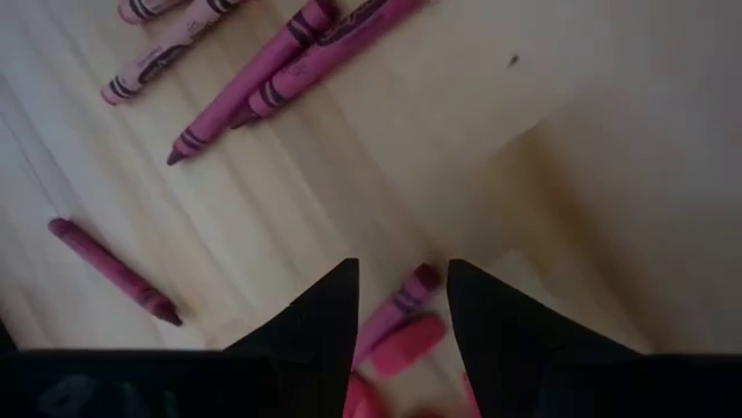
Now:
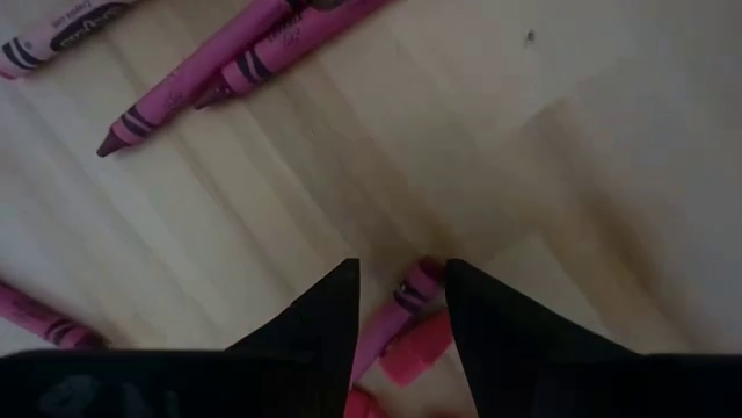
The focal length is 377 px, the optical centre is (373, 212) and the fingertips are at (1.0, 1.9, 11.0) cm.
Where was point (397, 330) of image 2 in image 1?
[388, 329]
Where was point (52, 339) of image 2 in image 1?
[140, 302]
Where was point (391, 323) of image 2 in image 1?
[383, 322]
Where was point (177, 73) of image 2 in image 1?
[218, 101]
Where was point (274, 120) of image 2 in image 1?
[292, 138]
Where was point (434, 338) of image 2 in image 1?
[420, 337]
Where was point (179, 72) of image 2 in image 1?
[219, 100]
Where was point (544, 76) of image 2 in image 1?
[527, 96]
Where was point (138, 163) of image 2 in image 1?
[195, 170]
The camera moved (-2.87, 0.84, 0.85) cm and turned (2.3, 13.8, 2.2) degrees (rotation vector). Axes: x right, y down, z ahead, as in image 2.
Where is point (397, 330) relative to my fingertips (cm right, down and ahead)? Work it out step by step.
In image 1: (388, 329)
Lens distortion: small
With the camera's turn undone = (388, 329) rotated by (-2.3, -13.8, -2.2) degrees = (301, 349)
Disparity in x = 301 − 397 = -96 px
Pixels from centre = 301 − 373 = -72 px
Depth = (focal length × move right − pixels from centre × move ahead) / disparity = (377 × (-2.87) − (-72) × 0.85) / (-96) = (-1081.99 − (-61.2)) / (-96) = -1020.79 / (-96) = 10.6 cm
Right of the camera = (x − centre x) × depth / focal length = (397 − 373) × 10.6 / 377 = 0.7 cm
Down from the camera = (y − centre y) × depth / focal length = (330 − 212) × 10.6 / 377 = 3.3 cm
Offset = (right, down, depth) − fingertips = (0.7, 3.3, 10.6) − (1.0, 1.9, 11.0) = (-0.3, 1.4, -0.4) cm
Would closing now pinch that exact spot? maybe
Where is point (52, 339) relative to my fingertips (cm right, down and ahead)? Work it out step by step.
In image 1: (140, 302)
Lens distortion: small
With the camera's turn undone = (140, 302) rotated by (-2.3, -13.8, -2.2) degrees = (-10, 352)
Disparity in x = -10 − 52 = -62 px
Pixels from centre = -10 − 373 = -383 px
Depth = (focal length × move right − pixels from centre × move ahead) / disparity = (377 × (-2.87) − (-383) × 0.85) / (-62) = (-1081.99 − (-325.55)) / (-62) = -756.44 / (-62) = 12.2 cm
Right of the camera = (x − centre x) × depth / focal length = (52 − 373) × 12.2 / 377 = -10.4 cm
Down from the camera = (y − centre y) × depth / focal length = (339 − 212) × 12.2 / 377 = 4.1 cm
Offset = (right, down, depth) − fingertips = (-10.4, 4.1, 12.2) − (1.0, 1.9, 11.0) = (-11.4, 2.2, 1.2) cm
Would closing now pinch that exact spot? no
